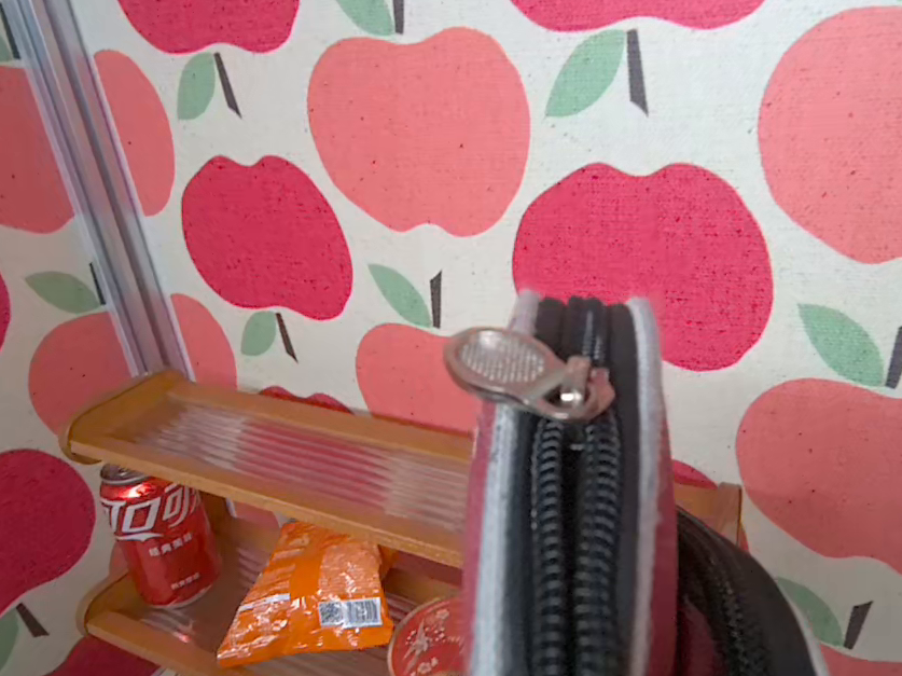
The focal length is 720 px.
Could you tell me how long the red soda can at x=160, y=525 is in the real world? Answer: about 11.0cm
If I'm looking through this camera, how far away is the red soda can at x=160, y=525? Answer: about 56.8cm
